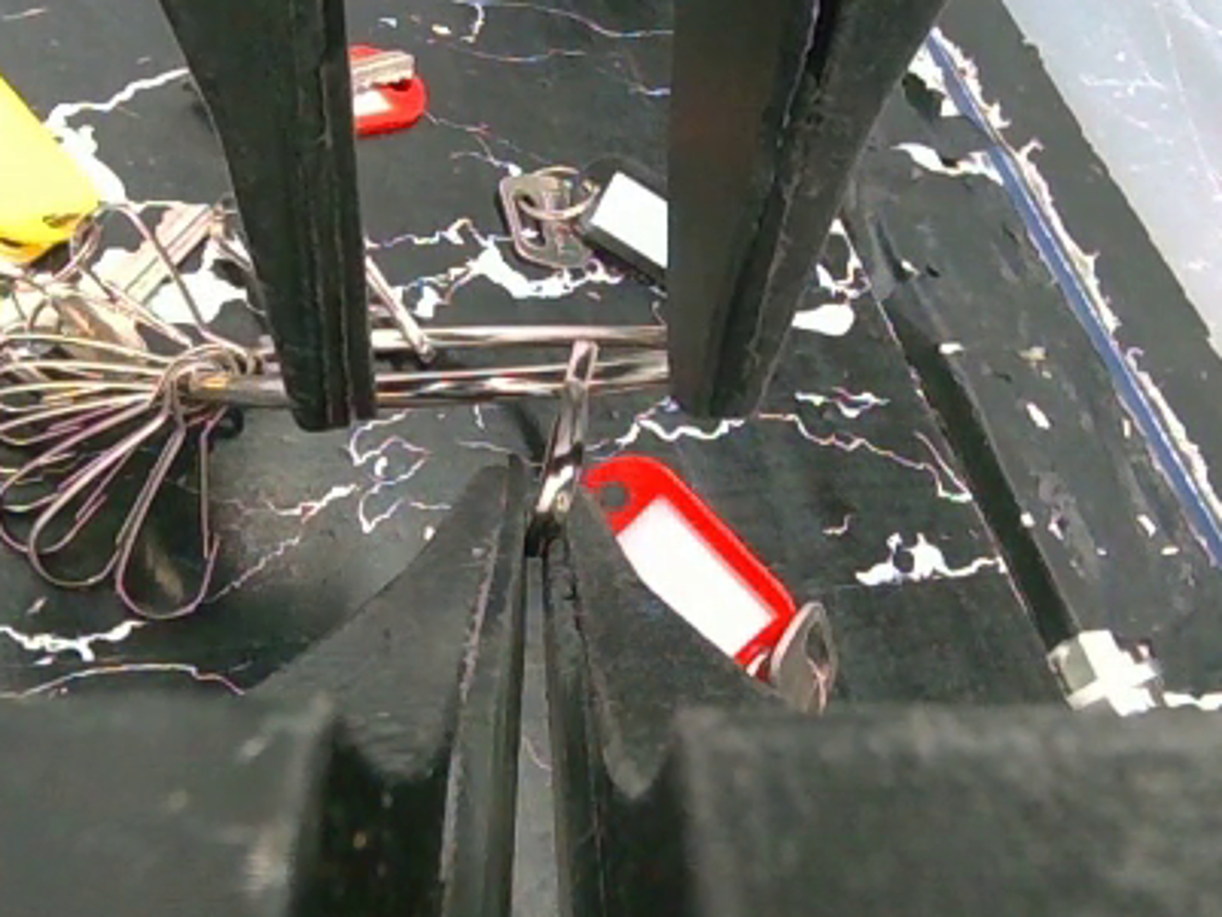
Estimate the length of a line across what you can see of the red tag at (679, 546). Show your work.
Physical span ≈ 4.4 cm
Endpoints: (600, 467), (774, 641)
Span in the image = √((774 - 600)² + (641 - 467)²) = 246 px
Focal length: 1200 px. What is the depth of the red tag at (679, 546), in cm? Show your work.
Distance from the camera = focal length × physical span / span in the image = 1200 × 4.4 / 246 = 21.5 cm
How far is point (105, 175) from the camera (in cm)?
22.3
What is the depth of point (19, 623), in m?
0.171
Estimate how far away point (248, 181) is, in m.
0.106
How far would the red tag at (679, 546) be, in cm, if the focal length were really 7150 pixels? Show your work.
Distance from the camera = focal length × physical span / span in the image = 7150 × 4.4 / 246 = 127.9 cm
